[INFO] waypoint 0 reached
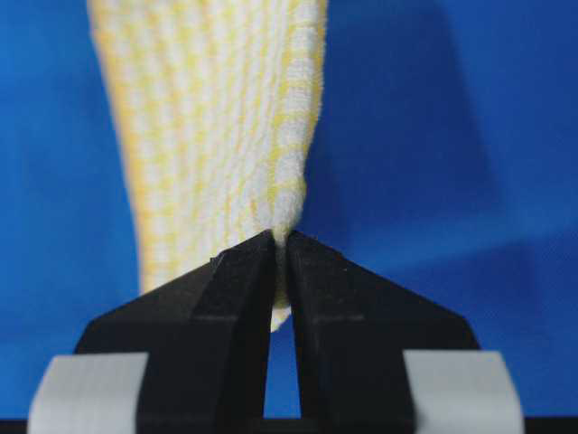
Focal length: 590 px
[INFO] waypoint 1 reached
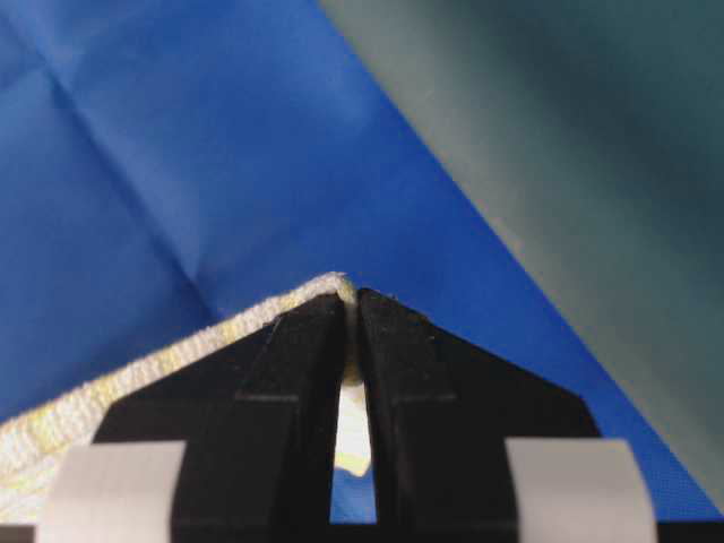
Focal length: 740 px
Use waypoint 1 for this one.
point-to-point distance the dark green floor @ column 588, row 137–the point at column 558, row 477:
11.1in
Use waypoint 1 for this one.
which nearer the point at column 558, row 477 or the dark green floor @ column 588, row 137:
the point at column 558, row 477
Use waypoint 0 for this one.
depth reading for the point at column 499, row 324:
10.2in
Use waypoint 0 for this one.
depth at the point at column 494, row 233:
10.4in
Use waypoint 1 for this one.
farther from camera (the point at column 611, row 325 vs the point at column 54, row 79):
the point at column 54, row 79
